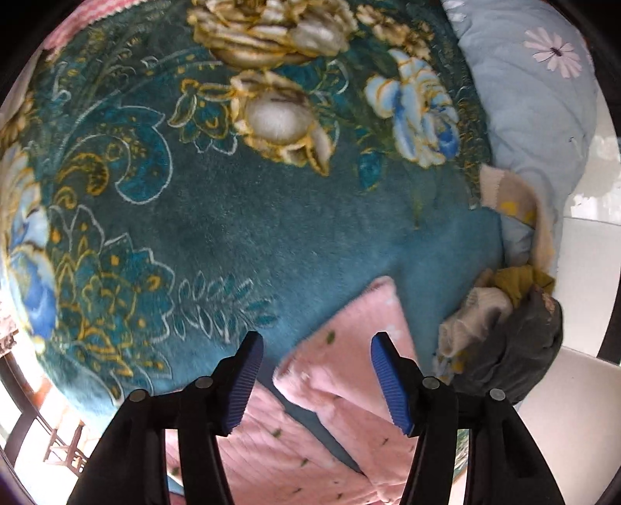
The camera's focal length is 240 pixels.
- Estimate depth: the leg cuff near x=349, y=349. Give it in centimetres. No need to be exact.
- 23 centimetres
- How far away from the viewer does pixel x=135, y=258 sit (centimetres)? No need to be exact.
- 15 centimetres
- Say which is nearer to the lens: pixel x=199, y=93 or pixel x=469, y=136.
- pixel x=199, y=93
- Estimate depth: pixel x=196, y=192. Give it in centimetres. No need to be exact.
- 16 centimetres
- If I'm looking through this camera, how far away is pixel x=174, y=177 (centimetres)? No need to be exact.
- 15 centimetres
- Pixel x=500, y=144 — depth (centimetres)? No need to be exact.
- 33 centimetres
